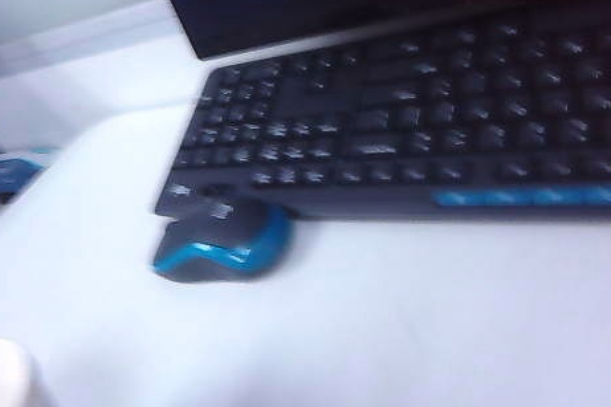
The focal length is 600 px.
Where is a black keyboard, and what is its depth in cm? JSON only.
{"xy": [505, 112], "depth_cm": 32.3}
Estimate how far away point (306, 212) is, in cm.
36.9
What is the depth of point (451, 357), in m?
0.264
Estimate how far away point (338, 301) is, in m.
0.316
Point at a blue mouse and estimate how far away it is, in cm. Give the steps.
Pixel: (232, 237)
Endpoints: (219, 199), (223, 279)
Apparent size = √((223 - 219)² + (279 - 199)²) = 80 px
Physical size ≈ 4.8 cm
Distance = focal length × physical size / apparent size = 600 × 4.8 / 80 = 36.0 cm
